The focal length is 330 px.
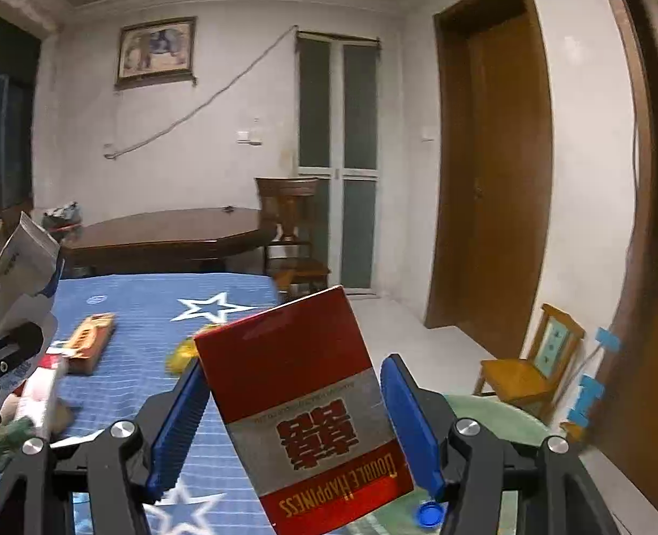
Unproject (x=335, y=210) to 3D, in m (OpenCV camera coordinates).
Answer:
(0.056, -0.428, 2.470)

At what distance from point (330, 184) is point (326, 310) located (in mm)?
2382

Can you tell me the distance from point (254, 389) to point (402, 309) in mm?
2416

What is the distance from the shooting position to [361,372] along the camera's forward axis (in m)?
0.107

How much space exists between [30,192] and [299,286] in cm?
227.7

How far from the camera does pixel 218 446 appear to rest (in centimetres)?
26.5

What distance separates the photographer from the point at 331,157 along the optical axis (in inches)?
92.36

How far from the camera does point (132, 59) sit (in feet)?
5.638

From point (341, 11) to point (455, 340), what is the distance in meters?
2.529

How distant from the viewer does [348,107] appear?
7.452 feet

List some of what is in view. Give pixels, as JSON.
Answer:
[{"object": "blue bottle cap", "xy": [430, 514]}]

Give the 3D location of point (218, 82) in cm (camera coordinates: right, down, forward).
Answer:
(-73.6, -131.5, 195.9)

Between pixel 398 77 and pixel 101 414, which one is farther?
pixel 398 77

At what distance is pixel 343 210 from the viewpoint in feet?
8.133

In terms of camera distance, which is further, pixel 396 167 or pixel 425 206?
pixel 396 167

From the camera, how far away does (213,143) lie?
81.72 inches

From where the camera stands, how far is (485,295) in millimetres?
1808

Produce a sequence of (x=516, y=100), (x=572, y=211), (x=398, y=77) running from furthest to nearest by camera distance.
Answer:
1. (x=398, y=77)
2. (x=516, y=100)
3. (x=572, y=211)
